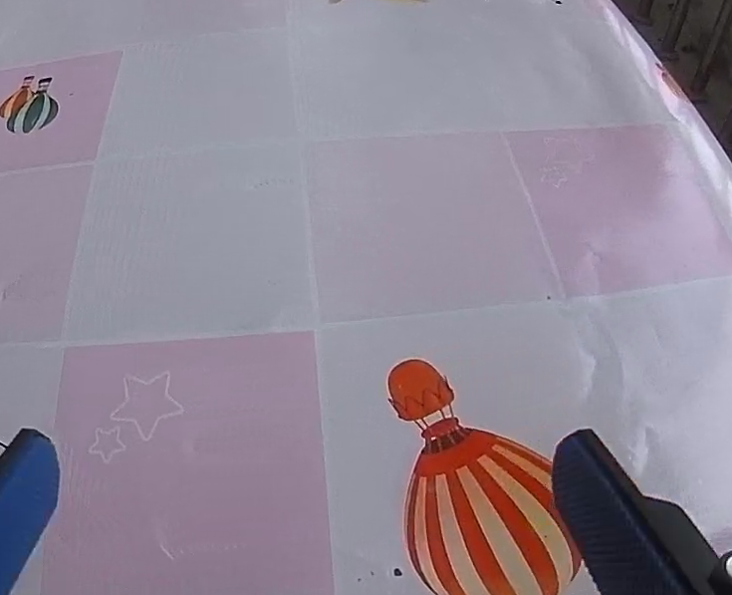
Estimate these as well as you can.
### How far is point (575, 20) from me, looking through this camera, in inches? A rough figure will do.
13 in

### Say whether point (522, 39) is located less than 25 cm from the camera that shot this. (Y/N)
N

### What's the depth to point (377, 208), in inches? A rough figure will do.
10 in

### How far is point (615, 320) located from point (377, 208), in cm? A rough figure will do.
10 cm

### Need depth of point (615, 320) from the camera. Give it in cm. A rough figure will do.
22 cm

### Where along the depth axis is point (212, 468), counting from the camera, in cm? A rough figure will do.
19 cm

